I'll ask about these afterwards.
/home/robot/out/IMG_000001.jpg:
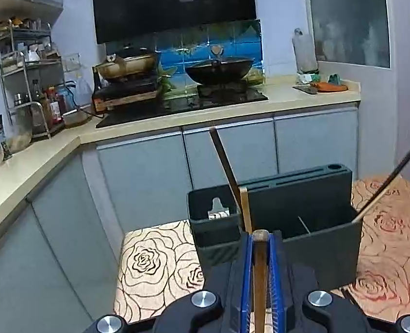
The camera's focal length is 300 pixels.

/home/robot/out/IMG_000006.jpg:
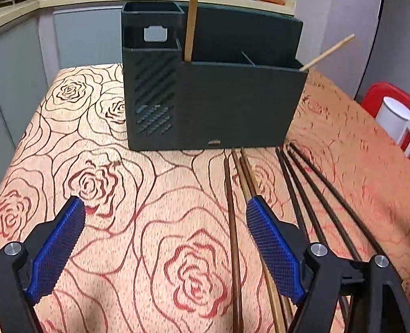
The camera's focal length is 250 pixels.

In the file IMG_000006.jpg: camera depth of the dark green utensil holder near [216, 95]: 0.25 m
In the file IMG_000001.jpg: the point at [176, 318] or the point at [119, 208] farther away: The point at [119, 208]
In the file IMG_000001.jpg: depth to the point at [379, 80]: 0.95 m
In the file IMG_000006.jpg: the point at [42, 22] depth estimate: 0.78 m
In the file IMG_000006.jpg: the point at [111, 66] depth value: 0.45 m
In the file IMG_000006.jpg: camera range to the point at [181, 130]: 0.28 m
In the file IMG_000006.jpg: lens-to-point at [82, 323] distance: 0.14 m
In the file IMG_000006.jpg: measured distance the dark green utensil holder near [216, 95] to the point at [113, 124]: 0.15 m
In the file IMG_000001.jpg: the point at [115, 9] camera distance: 1.36 m
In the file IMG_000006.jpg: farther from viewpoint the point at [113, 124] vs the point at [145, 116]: The point at [113, 124]
